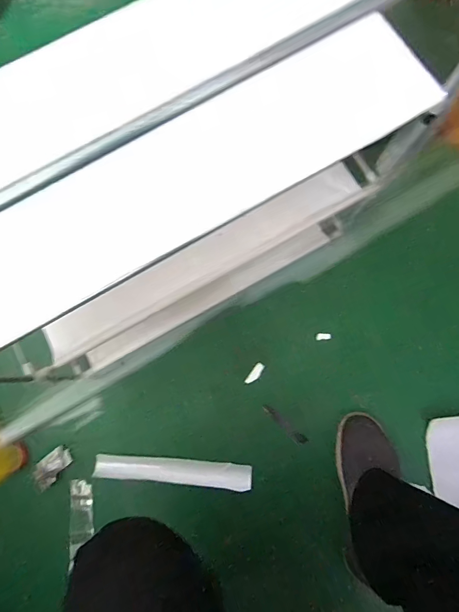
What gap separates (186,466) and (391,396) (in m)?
0.425

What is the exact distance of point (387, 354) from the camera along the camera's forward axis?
0.758 metres

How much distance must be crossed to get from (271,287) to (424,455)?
43.2 cm

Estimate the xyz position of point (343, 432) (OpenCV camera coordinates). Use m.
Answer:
(0.209, 0.231, 0.667)

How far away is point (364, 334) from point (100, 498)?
613 millimetres

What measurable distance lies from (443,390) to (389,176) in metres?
0.458

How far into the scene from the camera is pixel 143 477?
0.660 meters

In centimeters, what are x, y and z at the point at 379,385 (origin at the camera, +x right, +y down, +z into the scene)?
(30.8, 16.2, 74.6)

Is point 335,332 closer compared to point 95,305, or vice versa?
point 95,305

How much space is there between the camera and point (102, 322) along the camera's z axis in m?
0.543

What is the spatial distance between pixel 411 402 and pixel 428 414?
35 millimetres

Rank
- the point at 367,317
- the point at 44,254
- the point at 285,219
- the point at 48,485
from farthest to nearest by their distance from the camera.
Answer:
1. the point at 367,317
2. the point at 48,485
3. the point at 285,219
4. the point at 44,254

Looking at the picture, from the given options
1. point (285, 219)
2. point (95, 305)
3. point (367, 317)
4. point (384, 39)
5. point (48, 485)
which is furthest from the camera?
point (367, 317)

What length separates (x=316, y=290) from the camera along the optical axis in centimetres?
76.9

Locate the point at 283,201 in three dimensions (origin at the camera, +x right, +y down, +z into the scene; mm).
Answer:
(85, -165, 575)

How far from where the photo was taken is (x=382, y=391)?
29.24 inches

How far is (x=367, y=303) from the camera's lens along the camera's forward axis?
0.763 meters

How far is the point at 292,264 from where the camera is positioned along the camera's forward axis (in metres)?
0.748

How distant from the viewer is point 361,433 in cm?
65.4

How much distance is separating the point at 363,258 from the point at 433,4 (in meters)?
0.716

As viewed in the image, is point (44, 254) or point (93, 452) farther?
point (93, 452)

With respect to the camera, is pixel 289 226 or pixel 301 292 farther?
pixel 301 292

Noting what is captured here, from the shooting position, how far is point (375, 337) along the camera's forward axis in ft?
2.509
